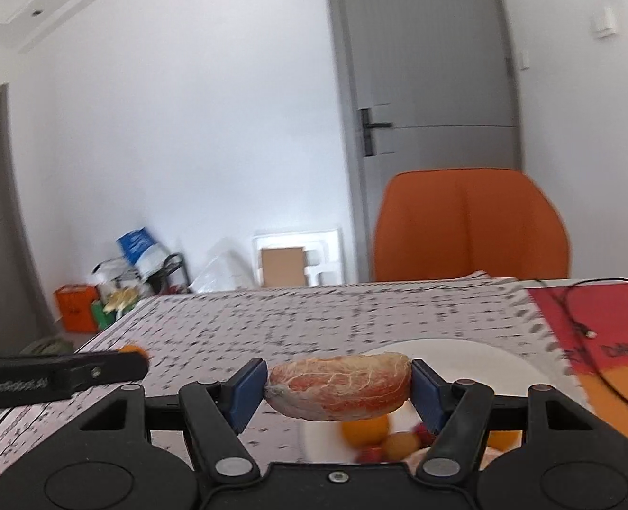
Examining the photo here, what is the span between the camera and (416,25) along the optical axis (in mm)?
1411

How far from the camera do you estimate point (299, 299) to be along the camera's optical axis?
55.7cm

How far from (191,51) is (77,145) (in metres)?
1.035

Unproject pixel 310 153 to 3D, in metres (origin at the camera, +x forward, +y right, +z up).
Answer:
(1.724, -0.023, 0.508)

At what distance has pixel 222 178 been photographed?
6.101 ft

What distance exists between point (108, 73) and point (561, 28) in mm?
2391

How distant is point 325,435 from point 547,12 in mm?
1537

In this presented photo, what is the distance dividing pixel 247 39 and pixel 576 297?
183.6 cm

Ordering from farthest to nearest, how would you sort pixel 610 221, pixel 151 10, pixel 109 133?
pixel 109 133
pixel 151 10
pixel 610 221

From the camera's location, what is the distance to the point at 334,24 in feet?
4.853

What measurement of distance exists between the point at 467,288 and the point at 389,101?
52.45 inches

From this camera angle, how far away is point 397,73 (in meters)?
1.512

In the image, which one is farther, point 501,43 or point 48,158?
point 48,158

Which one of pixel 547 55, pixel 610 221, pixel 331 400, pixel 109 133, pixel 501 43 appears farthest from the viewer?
pixel 109 133

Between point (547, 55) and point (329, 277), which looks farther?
point (329, 277)

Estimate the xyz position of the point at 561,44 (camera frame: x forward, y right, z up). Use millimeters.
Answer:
(875, 871, 794)

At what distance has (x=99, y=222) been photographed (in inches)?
82.19

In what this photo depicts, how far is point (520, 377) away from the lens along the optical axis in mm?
254

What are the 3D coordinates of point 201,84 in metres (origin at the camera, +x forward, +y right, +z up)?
(1.713, -0.623, 0.938)

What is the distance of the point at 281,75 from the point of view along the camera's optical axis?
162.6 centimetres

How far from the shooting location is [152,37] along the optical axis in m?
1.656

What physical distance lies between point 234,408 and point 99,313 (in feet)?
7.985

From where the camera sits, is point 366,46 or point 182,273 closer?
point 366,46
